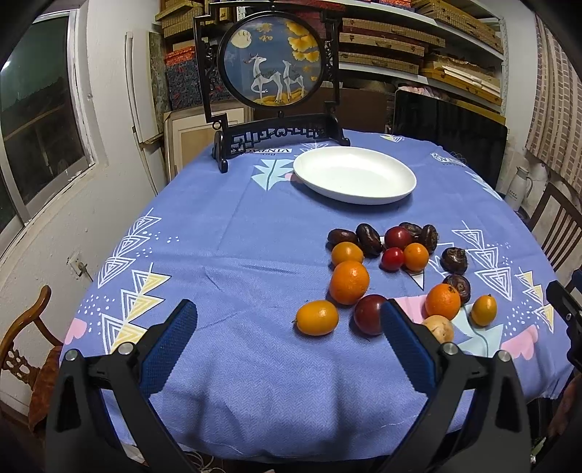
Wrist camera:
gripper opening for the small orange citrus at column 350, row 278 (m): 0.039
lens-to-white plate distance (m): 0.468
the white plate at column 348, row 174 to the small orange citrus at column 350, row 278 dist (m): 0.321
